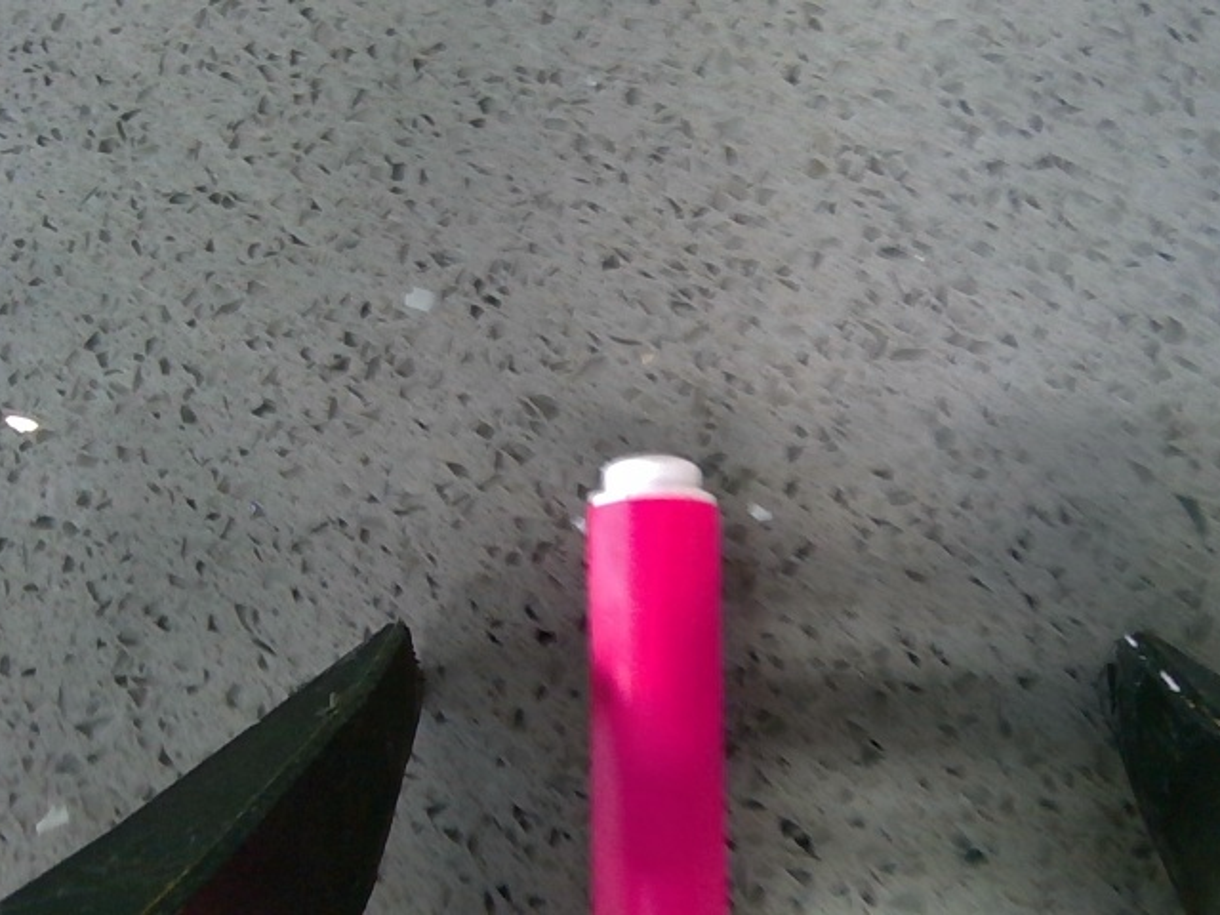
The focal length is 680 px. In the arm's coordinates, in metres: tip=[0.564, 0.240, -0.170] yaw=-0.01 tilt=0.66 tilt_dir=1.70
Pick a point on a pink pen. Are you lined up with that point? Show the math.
Pink pen: at (650, 513)
Going straight down, the gripper lands at: (728, 625)
Error right in the image ≈ -0.010 m
Error up in the image ≈ 0.015 m
Image right, in the arm's axes = (cos(yaw), sin(yaw)) = (cos(-0.01), sin(-0.01)) = (1.000, -0.010)
Image up, in the arm's axes = (-sin(yaw), cos(yaw)) = (0.010, 1.000)
Move = error right * image right + error up * image up = -0.010 * (1.000, -0.010) + 0.015 * (0.010, 1.000) = (-0.010, 0.015) m
Target = tip + move = (0.564, 0.240) + (-0.010, 0.015) = (0.554, 0.255) m
Distance to move = sqrt((-0.010)^2 + 0.015^2) = 0.018 m
Lined up (within 0.02 m)? 0.018 < 0.02, so yes
